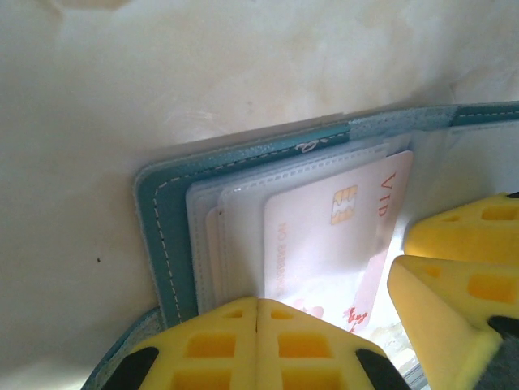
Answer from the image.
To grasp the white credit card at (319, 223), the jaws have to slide right.
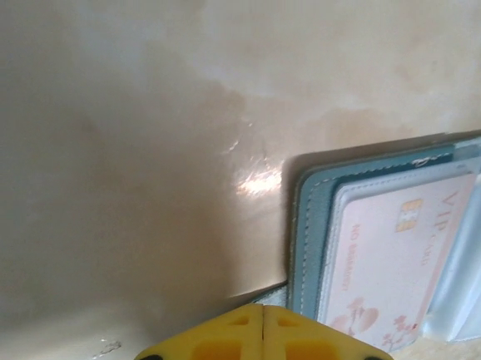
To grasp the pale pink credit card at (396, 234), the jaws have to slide right.
